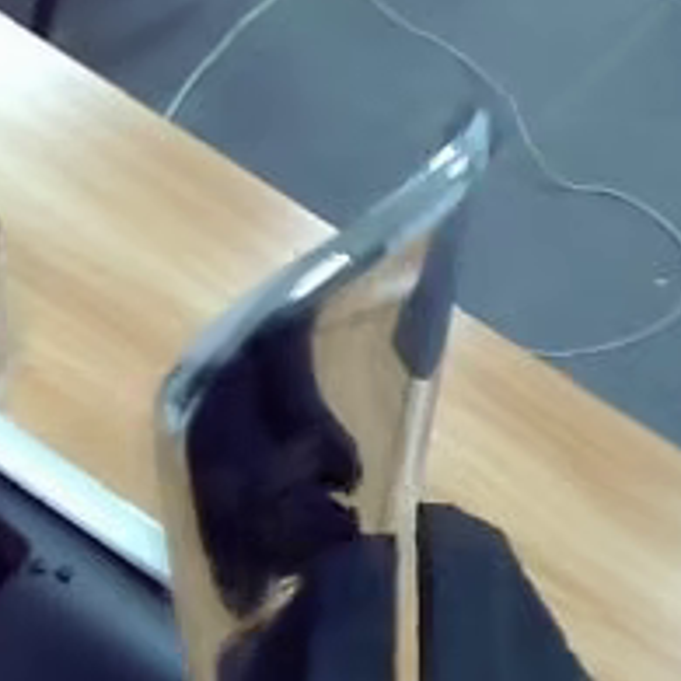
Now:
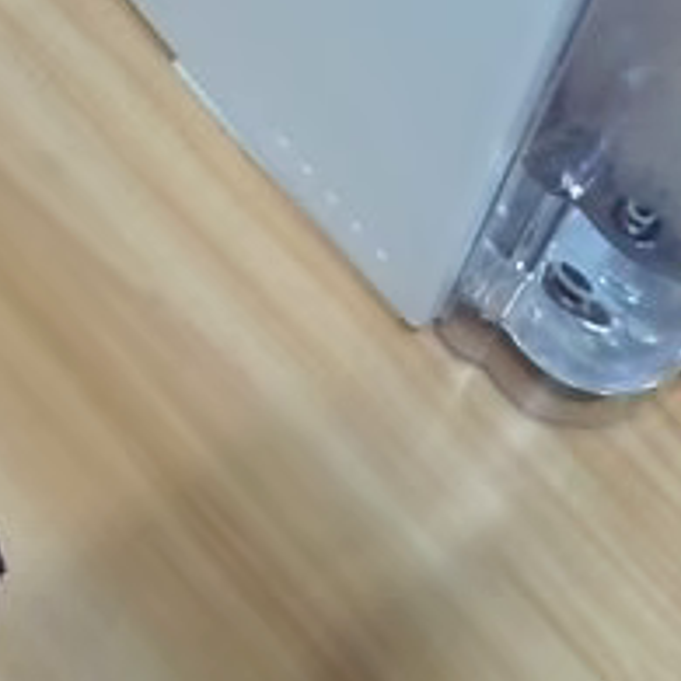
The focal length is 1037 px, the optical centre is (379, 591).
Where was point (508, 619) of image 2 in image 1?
out of view
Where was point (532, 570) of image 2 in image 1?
out of view
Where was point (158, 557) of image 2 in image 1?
out of view
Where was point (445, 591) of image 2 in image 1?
out of view
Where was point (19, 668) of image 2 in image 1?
out of view
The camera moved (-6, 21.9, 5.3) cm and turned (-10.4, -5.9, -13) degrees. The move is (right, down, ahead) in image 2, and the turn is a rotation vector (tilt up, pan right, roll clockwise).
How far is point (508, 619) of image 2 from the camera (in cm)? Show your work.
Match in image 1: out of view, so can't triangulate
Estimated depth ≈ 31.9 cm
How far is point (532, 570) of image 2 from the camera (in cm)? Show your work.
Match in image 1: out of view, so can't triangulate
Estimated depth ≈ 32.5 cm
